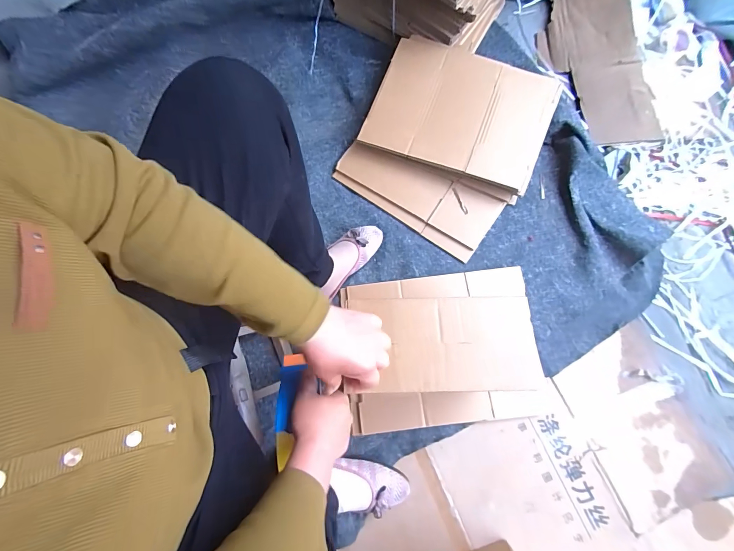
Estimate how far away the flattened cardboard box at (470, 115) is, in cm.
77.0
